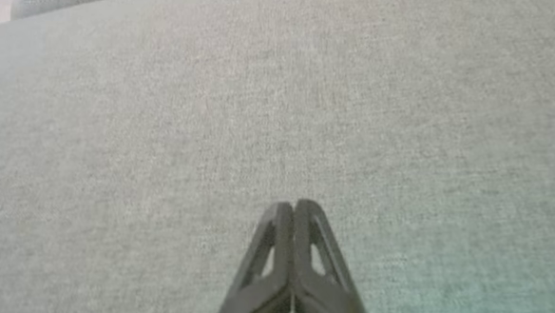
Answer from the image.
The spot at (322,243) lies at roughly 8.8 cm from the camera.
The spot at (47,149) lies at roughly 21.3 cm from the camera.
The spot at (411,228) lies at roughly 14.3 cm from the camera.
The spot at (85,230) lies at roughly 17.1 cm from the camera.
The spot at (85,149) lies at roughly 20.6 cm from the camera.
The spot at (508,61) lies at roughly 19.2 cm from the camera.
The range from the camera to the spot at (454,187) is 15.0 cm.
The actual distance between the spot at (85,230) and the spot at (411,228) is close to 11.5 cm.
